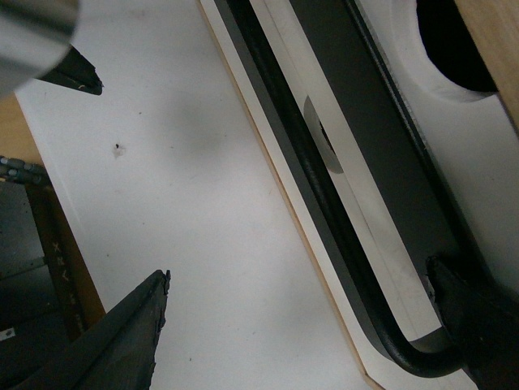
### Please check if the fingers are aligned to the round cutout near (454, 49) within 0.04 meters.
No

### Tell me how much farther the gripper must advance to line up with the round cutout near (454, 49). A rough figure will do.
0.01 meters

